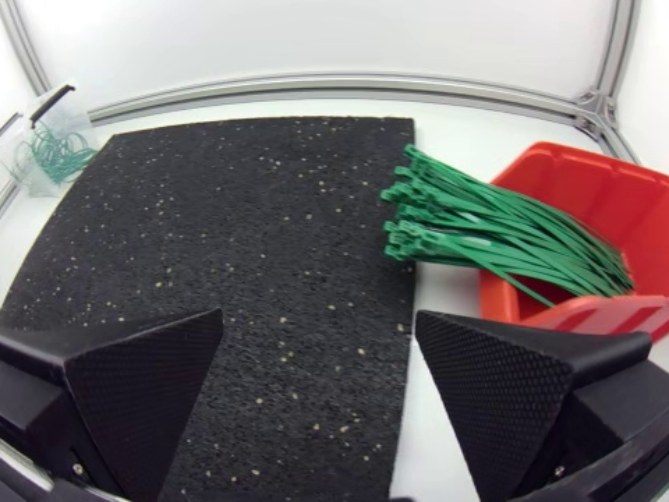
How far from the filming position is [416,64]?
18.11 inches

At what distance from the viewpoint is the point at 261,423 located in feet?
0.711

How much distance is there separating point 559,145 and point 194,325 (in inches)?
11.02

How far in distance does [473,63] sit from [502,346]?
21.01 inches

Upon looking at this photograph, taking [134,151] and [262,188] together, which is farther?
[134,151]

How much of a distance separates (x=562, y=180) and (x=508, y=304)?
0.127m

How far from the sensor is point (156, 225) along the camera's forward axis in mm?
349

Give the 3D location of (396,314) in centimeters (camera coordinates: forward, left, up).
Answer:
(26.0, -5.2, -5.4)

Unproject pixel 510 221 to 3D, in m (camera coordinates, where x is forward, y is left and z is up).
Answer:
(0.222, -0.139, 0.022)

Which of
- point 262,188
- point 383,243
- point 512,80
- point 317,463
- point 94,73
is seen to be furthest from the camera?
point 94,73

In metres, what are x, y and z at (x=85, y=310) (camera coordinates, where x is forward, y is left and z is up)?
(0.285, 0.291, -0.075)

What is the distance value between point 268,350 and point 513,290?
0.198 meters

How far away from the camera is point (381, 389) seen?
0.226m

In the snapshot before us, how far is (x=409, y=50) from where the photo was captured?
0.441 meters

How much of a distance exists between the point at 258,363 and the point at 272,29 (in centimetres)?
51.5

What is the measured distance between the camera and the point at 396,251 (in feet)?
0.737

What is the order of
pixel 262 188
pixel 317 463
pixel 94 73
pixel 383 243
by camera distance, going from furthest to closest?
pixel 94 73 > pixel 262 188 > pixel 383 243 > pixel 317 463

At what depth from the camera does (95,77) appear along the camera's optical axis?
0.532 meters

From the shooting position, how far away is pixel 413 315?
26.0 centimetres

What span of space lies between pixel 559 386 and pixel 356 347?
8.23 inches

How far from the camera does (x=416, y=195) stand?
0.224 metres

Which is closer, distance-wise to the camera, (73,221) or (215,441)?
(215,441)

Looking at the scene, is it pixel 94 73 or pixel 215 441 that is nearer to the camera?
pixel 215 441
